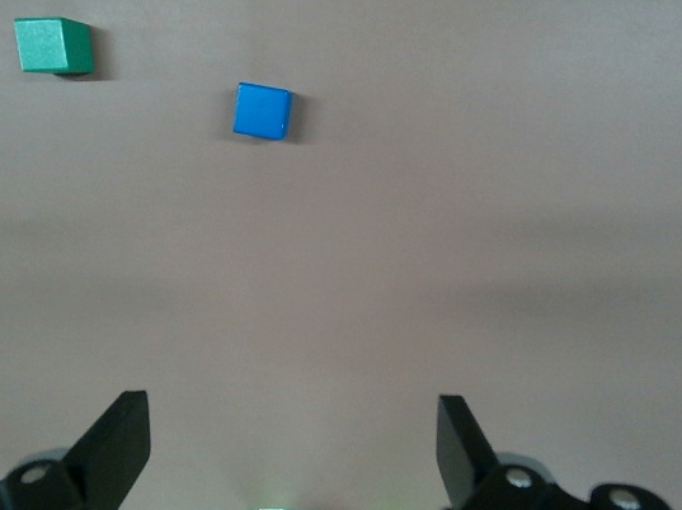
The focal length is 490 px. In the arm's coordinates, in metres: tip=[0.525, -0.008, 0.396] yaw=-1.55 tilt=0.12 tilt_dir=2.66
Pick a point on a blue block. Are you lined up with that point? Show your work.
Blue block: at (264, 105)
Spot straight below the gripper: (338, 203)
Offset right in the picture ≈ -0.069 m
Offset up in the picture ≈ 0.105 m
Picture right, in the arm's axes = (cos(yaw), sin(yaw)) = (cos(-1.55), sin(-1.55)) = (0.021, -1.000)
Picture up, in the arm's axes = (-sin(yaw), cos(yaw)) = (1.000, 0.021)
Move = offset right * picture right + offset up * picture up = -0.069 * (0.021, -1.000) + 0.105 * (1.000, 0.021) = (0.104, 0.071) m
Goal = tip + move = (0.525, -0.008) + (0.104, 0.071) = (0.629, 0.063) m
Length of the move = sqrt(0.104^2 + 0.071^2) = 0.126 m
Lined up (within 0.02 m)? 0.126 >= 0.02, so no
